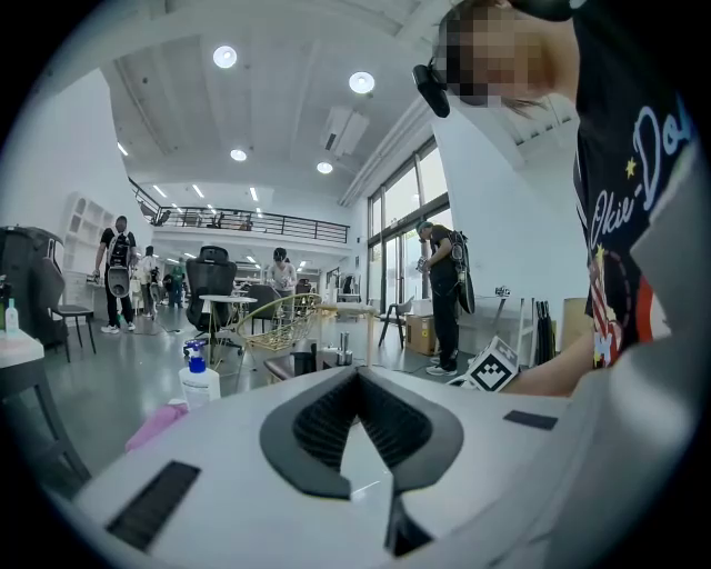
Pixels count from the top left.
Can you tell how far the spot at pixel (266, 173) is from the camera (feet)? No need to be exact. 17
What's the z-distance of the spot at pixel (211, 227) from the camera (feet)? No need to be exact. 16
Say the depth of the spot at pixel (328, 345). [feet] No need to be exact. 8
Depth to the spot at pixel (383, 197), please. [feet] No need to be exact. 17
Range to the spot at pixel (373, 191) (feet)? No need to be exact. 19
How far does the camera sit from the spot at pixel (389, 279) (feet)? No need to be exact. 15
How far does the spot at pixel (476, 231) lie from the point of view of this shot (feet)? No need to be exact. 7
The spot at pixel (373, 191) is how far from the spot at pixel (266, 173) (feet)? No need to be exact. 13
